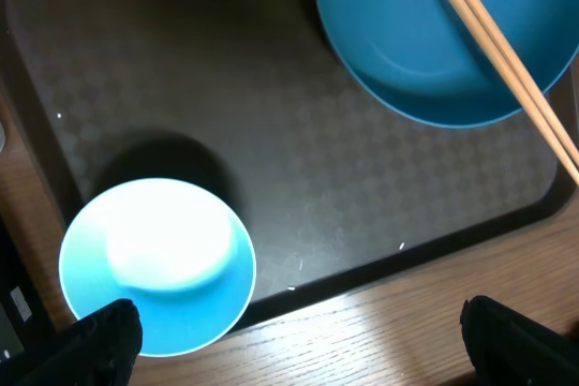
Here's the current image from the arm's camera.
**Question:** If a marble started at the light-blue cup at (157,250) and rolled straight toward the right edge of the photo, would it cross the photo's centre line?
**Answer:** Yes

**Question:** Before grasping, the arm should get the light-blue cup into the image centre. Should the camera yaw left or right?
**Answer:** Left

